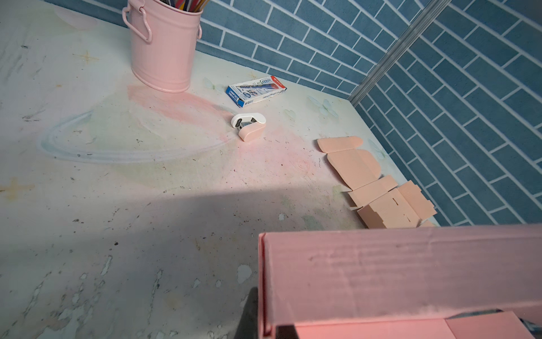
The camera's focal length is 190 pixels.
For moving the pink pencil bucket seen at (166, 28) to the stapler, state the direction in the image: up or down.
Down

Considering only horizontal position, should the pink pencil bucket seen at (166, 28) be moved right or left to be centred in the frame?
Right

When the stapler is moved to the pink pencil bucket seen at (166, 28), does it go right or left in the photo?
Left

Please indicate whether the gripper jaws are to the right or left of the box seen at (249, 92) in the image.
Right

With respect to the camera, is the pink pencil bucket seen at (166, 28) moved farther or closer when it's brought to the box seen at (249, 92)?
Farther

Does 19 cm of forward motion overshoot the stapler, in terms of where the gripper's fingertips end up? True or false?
False

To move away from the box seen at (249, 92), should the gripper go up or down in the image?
Down

